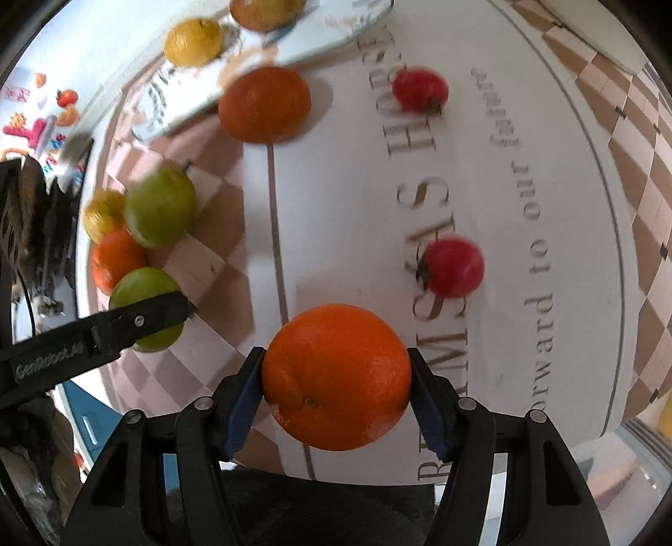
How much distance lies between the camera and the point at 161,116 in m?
0.184

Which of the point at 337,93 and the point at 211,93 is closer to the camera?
the point at 337,93

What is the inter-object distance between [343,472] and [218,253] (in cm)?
17.6

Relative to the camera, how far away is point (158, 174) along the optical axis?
13.6cm

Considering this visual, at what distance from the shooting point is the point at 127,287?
0.117 metres

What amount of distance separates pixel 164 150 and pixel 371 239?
22.5cm

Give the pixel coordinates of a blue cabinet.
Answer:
[90,420]

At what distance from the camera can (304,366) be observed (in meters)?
0.088

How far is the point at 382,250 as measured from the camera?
0.136m

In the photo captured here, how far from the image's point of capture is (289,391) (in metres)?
0.089

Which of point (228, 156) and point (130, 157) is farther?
point (130, 157)

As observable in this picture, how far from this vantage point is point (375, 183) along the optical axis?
0.445 ft

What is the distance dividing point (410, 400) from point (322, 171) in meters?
0.130

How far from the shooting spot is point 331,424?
84 mm

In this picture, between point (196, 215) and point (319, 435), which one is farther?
point (196, 215)

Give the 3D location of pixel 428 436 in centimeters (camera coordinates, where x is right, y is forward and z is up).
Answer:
(3.3, 7.5, -5.3)

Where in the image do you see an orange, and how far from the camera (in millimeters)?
(336, 376), 84 millimeters

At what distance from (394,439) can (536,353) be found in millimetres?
98

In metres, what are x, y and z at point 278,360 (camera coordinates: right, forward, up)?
(-0.021, 0.094, -0.029)
